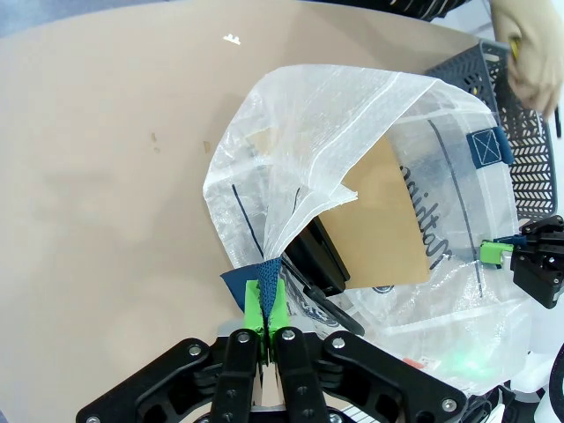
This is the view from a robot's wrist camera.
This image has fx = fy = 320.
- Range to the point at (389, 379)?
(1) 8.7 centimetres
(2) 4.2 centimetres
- (1) 8.7 centimetres
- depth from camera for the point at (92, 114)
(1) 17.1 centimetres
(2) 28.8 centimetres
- (2) 28.8 centimetres
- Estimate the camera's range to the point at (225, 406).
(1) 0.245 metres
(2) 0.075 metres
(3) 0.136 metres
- (2) 0.075 metres
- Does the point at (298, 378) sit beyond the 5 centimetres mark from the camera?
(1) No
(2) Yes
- (2) Yes
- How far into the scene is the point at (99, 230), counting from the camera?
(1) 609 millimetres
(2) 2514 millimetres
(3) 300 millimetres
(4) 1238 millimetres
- (3) 300 millimetres
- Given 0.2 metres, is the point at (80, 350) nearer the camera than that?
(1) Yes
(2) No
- (2) No
